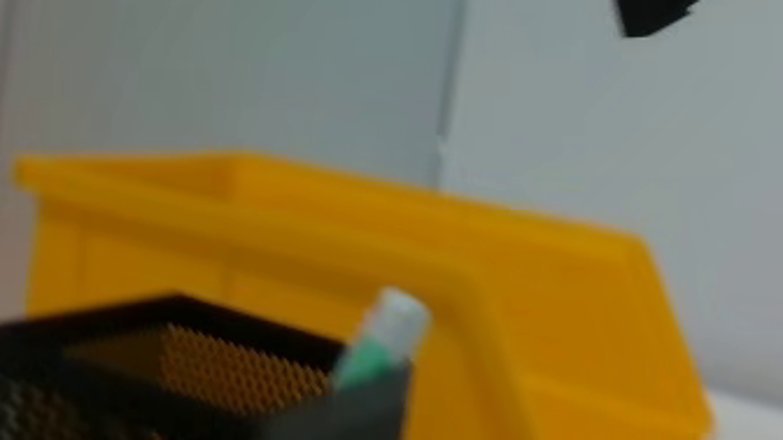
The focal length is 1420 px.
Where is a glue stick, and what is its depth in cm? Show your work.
Pixel: (381, 334)
Edges: (363, 382), (411, 297)
Span in the image = √((411 - 363)² + (382 - 297)²) = 98 px
True span ≈ 2.2 cm
Distance from the camera = focal length × true span / span in the image = 1420 × 2.2 / 98 = 31.9 cm
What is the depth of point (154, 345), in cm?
36.3
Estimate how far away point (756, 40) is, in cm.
84.3
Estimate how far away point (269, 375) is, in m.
0.352
